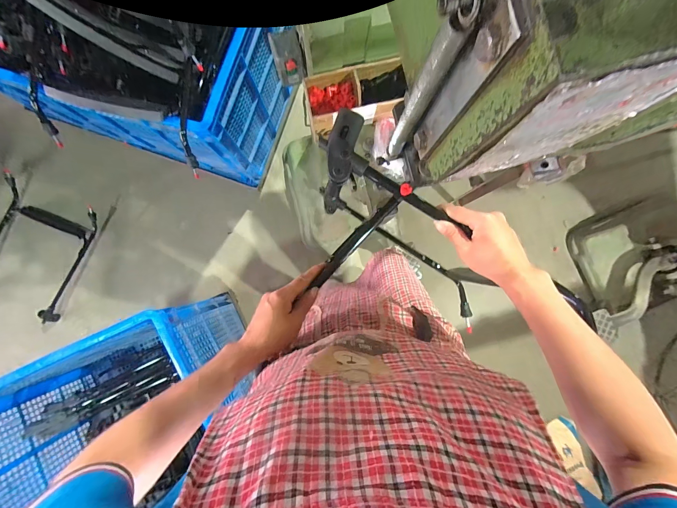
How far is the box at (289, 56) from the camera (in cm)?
56.8
